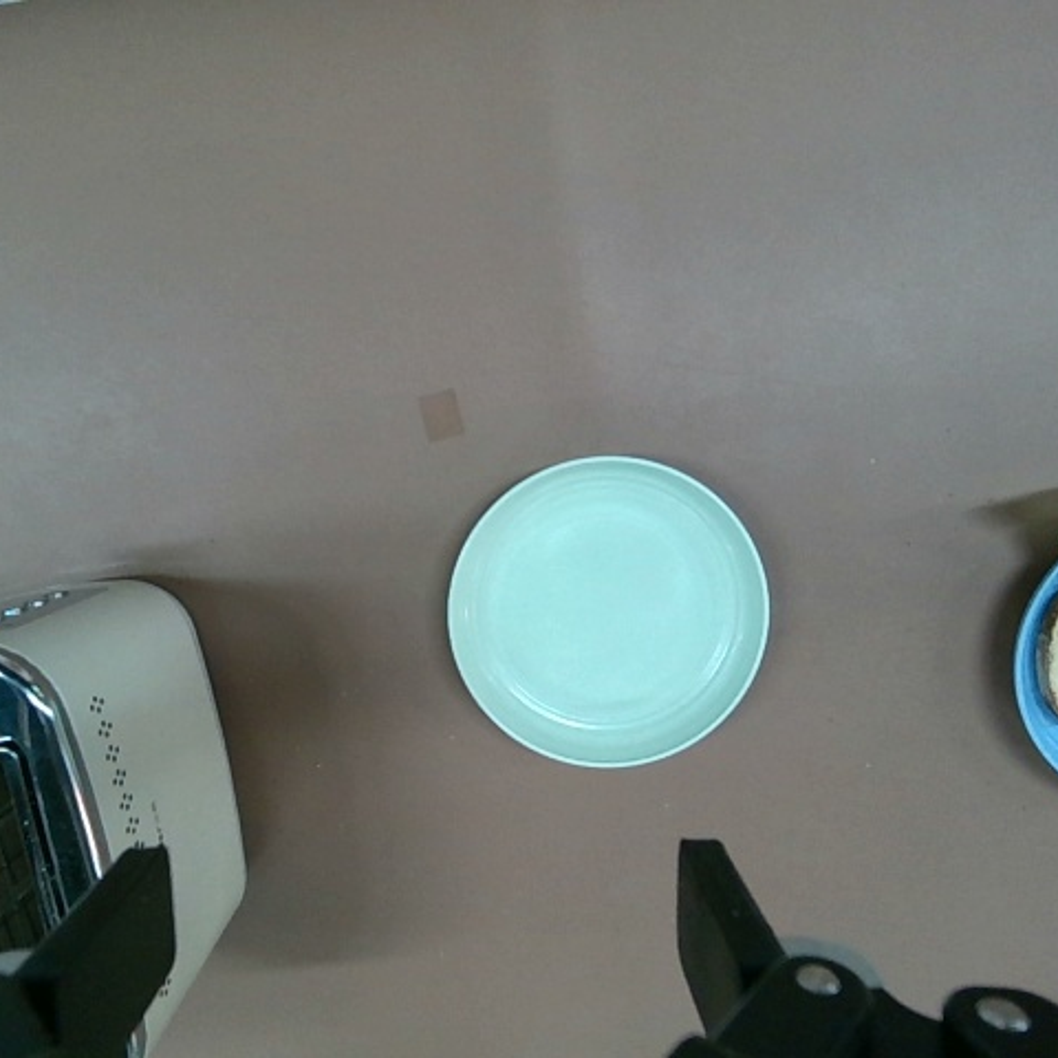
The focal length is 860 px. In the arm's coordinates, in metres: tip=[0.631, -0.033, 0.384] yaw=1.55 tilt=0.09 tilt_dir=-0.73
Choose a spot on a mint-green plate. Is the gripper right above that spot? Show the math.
Mint-green plate: pixel (607, 594)
Spot straight below the gripper: (506, 541)
Error right in the image ≈ 0.064 m
Error up in the image ≈ -0.036 m
Image right, in the arm's axes = (cos(yaw), sin(yaw)) = (cos(1.55), sin(1.55)) = (0.021, 1.000)
Image up, in the arm's axes = (-sin(yaw), cos(yaw)) = (-1.000, 0.021)
Move = error right * image right + error up * image up = 0.064 * (0.021, 1.000) + (-0.036) * (-1.000, 0.021) = (0.037, 0.063) m
Goal = tip + move = (0.631, -0.033) + (0.037, 0.063) = (0.668, 0.030) m
Length of the move = sqrt(0.037^2 + 0.063^2) = 0.073 m
Lined up (within 0.02 m)? 0.073 >= 0.02, so no
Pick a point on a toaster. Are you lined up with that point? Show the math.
Toaster: pixel (40, 726)
Spot straight below the gripper: (506, 541)
Error right in the image ≈ -0.210 m
Error up in the image ≈ -0.056 m
Image right, in the arm's axes = (cos(yaw), sin(yaw)) = (cos(1.55), sin(1.55)) = (0.021, 1.000)
Image up, in the arm's axes = (-sin(yaw), cos(yaw)) = (-1.000, 0.021)
Move = error right * image right + error up * image up = -0.210 * (0.021, 1.000) + (-0.056) * (-1.000, 0.021) = (0.052, -0.211) m
Goal = tip + move = (0.631, -0.033) + (0.052, -0.211) = (0.683, -0.244) m
Length of the move = sqrt(0.052^2 + (-0.211)^2) = 0.217 m
Lined up (within 0.02 m)? 0.217 >= 0.02, so no
